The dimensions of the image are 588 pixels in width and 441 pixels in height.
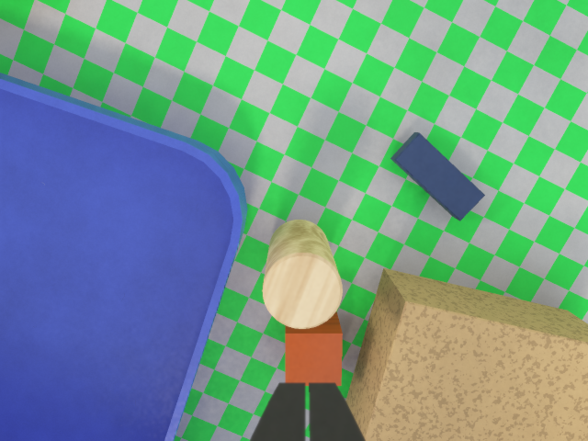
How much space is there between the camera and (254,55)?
27.6 cm

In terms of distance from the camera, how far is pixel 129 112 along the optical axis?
0.282m

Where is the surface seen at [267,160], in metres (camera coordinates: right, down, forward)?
(-0.015, -0.035, 0.288)

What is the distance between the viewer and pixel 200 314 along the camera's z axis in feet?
0.991

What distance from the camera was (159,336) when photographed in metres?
0.304

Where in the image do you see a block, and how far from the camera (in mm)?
(437, 175), 278 mm

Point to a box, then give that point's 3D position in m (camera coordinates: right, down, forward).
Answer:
(468, 367), at (0.088, 0.074, 0.250)

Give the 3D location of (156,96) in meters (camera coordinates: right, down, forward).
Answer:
(-0.078, -0.070, 0.280)

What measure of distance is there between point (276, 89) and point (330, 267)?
0.117 meters

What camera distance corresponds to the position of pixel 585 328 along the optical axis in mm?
275

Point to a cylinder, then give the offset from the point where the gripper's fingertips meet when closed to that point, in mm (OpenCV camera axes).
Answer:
(300, 276), offset (0, -18, 93)

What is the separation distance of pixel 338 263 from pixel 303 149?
0.236ft

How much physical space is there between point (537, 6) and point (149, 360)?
0.307 metres

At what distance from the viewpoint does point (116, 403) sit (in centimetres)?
31.3

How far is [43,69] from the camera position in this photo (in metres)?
0.276

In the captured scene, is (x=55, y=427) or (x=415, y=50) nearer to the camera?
(x=415, y=50)

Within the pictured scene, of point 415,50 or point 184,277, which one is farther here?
point 184,277

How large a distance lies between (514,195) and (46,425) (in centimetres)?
32.5

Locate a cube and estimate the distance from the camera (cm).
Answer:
[314,353], 27.7 cm

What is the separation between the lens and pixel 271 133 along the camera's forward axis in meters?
0.285
